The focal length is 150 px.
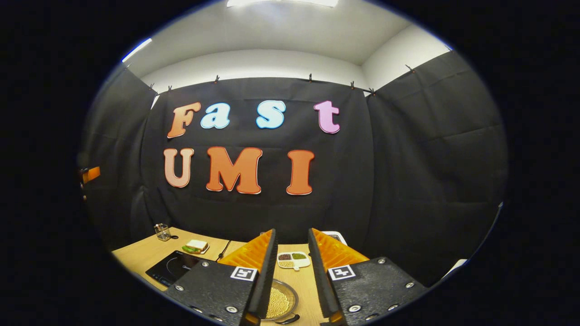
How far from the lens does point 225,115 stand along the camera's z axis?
34.25 inches

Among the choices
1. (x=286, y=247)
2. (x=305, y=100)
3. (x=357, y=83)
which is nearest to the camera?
(x=286, y=247)

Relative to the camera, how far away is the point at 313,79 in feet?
3.313

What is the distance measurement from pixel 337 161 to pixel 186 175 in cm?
102.2

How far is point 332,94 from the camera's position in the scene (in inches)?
38.29

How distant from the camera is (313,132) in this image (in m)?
0.919

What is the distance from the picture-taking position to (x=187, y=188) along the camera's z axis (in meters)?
0.781

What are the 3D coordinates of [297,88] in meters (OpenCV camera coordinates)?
(0.055, -0.673, 0.955)

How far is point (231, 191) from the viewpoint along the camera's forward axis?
2.666ft

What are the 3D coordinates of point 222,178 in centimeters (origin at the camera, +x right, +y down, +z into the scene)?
(-40.7, 8.3, 80.5)

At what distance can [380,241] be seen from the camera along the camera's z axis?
69.6 centimetres

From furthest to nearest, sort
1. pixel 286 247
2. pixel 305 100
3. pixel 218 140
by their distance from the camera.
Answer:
1. pixel 305 100
2. pixel 218 140
3. pixel 286 247

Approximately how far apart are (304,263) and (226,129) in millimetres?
972

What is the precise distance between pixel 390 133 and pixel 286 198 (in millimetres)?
845

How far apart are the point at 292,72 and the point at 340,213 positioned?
5.831ft

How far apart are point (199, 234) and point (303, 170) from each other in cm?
89.3

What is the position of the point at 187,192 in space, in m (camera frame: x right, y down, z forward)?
(-0.685, 0.199, 0.779)

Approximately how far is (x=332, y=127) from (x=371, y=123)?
345 mm

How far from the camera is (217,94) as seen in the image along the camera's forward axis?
2.921ft

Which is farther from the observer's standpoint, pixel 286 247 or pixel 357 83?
pixel 357 83

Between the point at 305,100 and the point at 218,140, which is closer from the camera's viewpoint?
the point at 218,140

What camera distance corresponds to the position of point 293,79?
97.0cm
